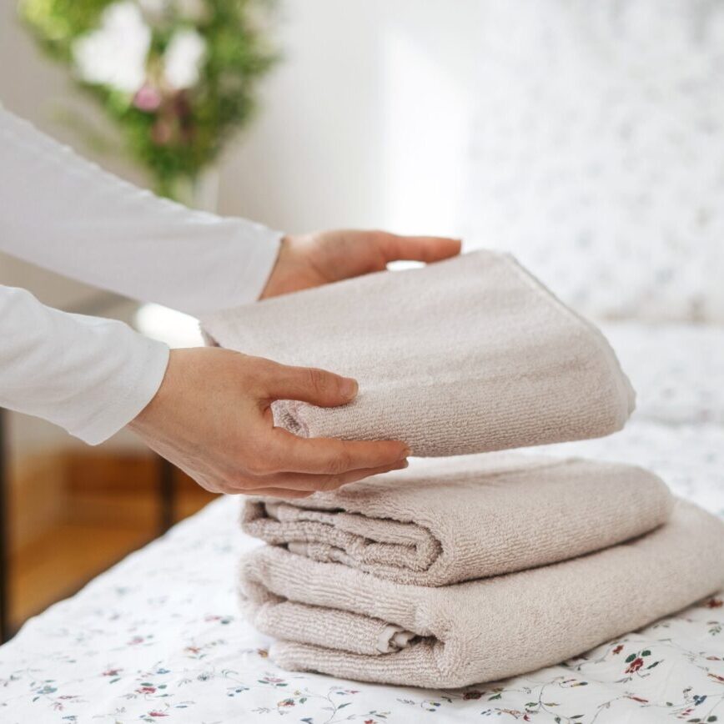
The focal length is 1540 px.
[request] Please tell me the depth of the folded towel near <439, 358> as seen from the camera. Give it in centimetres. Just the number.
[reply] 97
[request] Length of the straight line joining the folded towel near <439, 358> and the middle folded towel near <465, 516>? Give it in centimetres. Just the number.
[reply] 11
